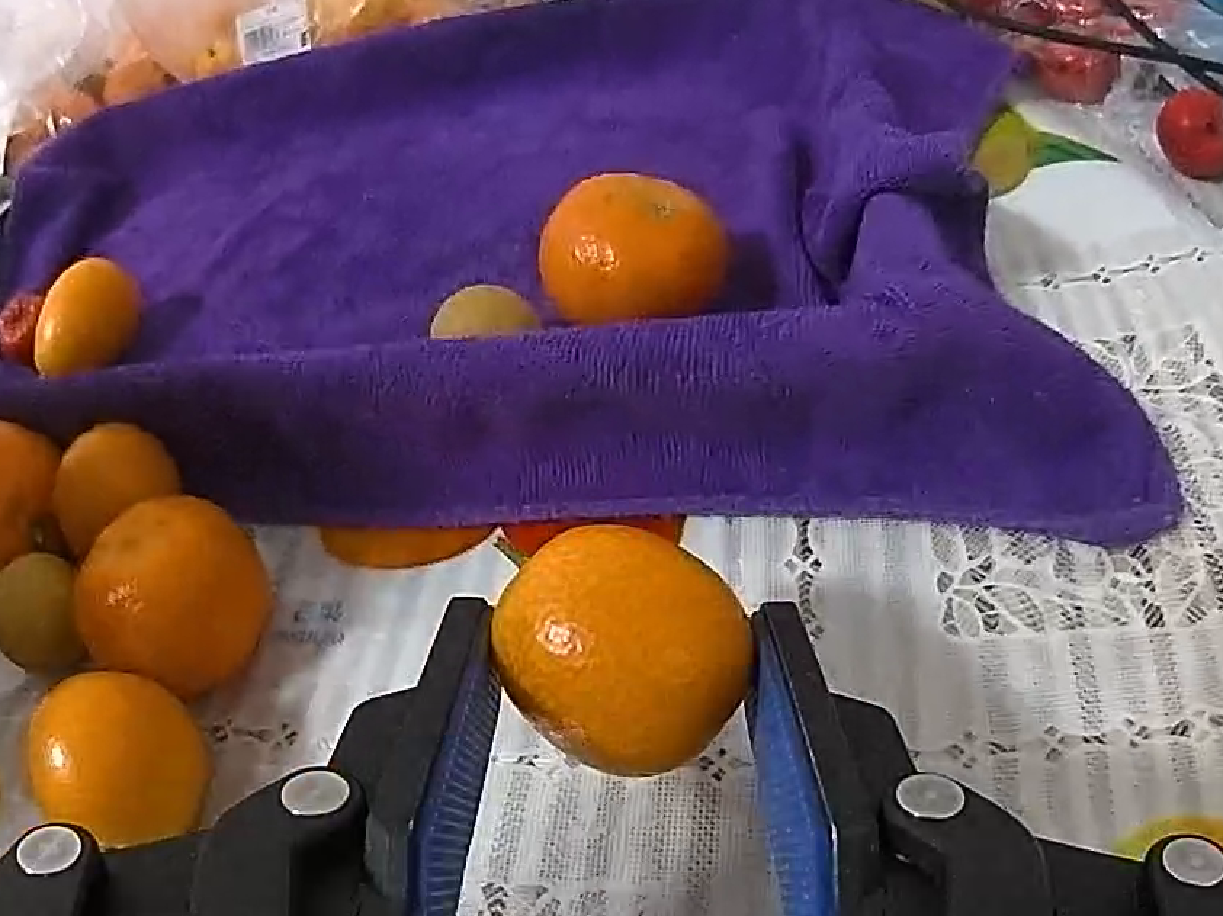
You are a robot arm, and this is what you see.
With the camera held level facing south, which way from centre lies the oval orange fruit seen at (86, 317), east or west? east
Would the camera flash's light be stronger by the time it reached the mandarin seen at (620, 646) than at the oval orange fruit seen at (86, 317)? yes
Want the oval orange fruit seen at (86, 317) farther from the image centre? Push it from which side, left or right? right
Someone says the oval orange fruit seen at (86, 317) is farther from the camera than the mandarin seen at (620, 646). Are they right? yes
